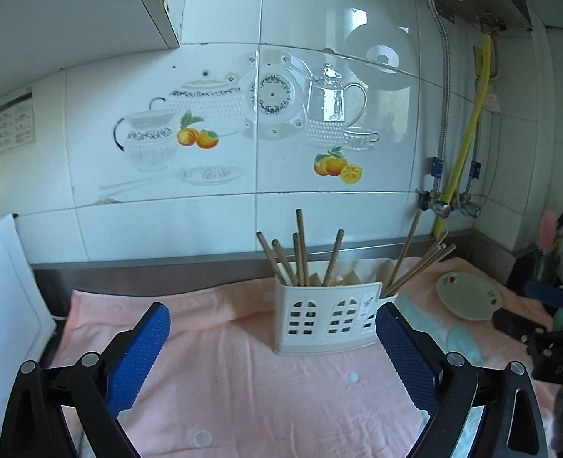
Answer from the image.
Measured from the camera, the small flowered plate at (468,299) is 48.3cm away.
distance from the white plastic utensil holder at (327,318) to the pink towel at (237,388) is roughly 16.8cm
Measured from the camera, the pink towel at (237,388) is 31.4cm away.
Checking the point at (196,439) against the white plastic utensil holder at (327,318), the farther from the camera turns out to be the white plastic utensil holder at (327,318).
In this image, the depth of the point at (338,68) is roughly 37.1cm.
